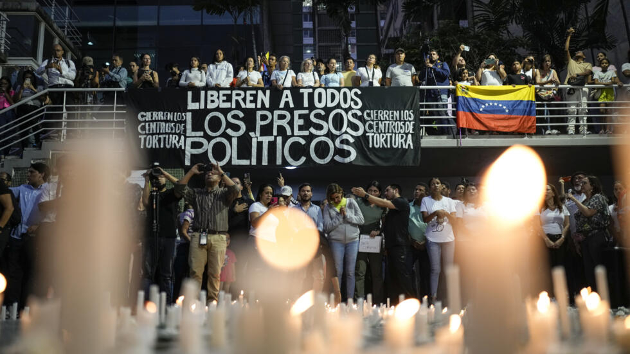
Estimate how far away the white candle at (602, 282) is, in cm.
238.7
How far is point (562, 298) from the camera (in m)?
2.31
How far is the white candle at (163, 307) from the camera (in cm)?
352.0
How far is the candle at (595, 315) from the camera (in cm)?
173.6
